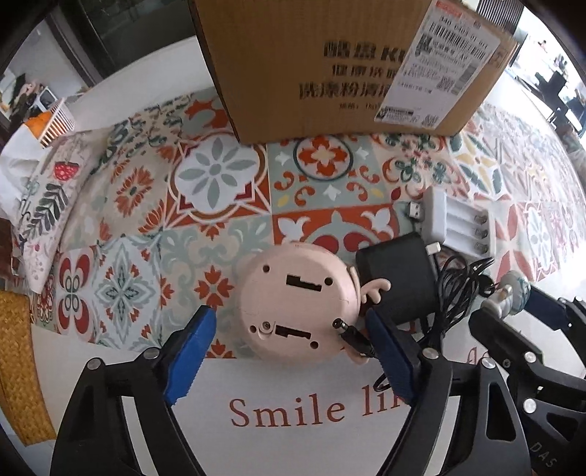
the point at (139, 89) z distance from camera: 9.6 in
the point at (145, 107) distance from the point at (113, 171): 4.4 in
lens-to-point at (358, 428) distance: 4.7 in
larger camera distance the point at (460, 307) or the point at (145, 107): the point at (145, 107)
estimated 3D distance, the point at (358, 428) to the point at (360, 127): 9.5 in
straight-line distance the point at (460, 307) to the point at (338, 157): 5.9 in
